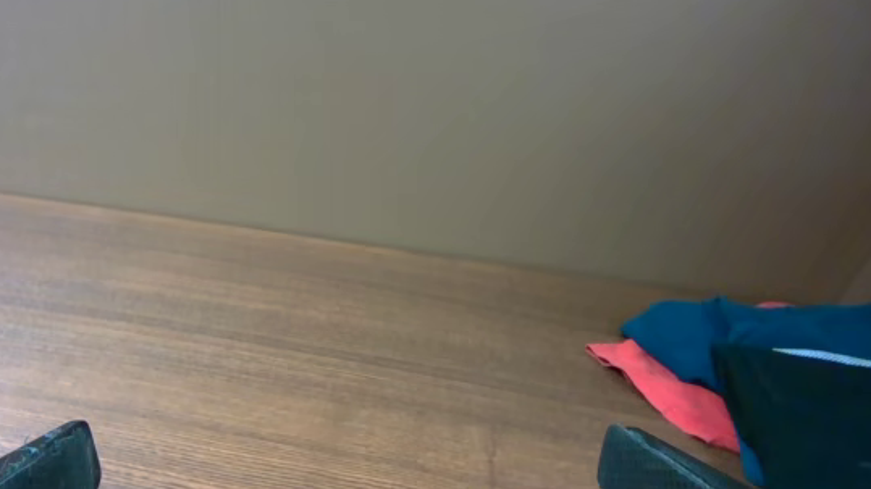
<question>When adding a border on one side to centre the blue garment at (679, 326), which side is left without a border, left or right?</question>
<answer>left</answer>
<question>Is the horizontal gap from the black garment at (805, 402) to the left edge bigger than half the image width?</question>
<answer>yes</answer>
